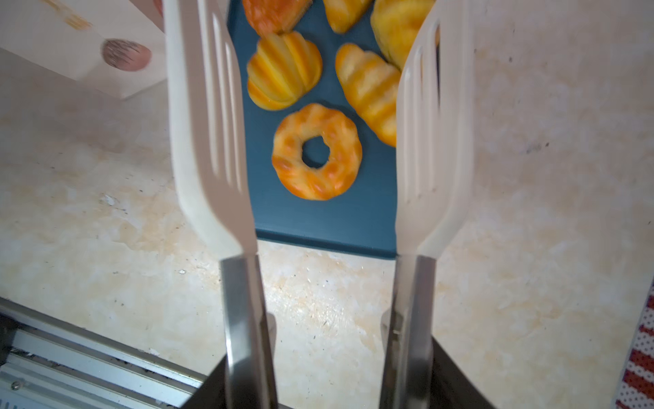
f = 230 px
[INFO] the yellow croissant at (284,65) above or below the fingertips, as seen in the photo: above
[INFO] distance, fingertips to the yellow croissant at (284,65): 239 millimeters
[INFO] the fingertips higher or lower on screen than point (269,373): higher
